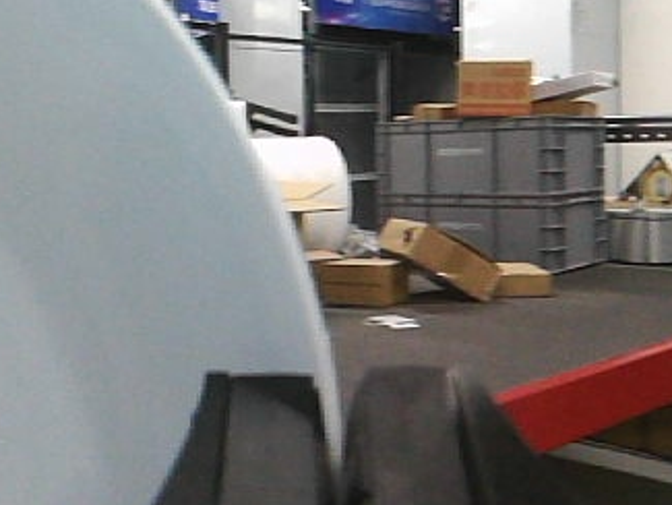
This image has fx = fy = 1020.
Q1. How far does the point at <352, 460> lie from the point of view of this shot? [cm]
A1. 9.7 cm.

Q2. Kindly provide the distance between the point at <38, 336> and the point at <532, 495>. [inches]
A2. ~3.3 in

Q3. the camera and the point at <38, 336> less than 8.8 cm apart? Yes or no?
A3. no

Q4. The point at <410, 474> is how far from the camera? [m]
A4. About 0.094 m.

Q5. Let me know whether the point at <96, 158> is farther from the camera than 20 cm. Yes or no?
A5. no

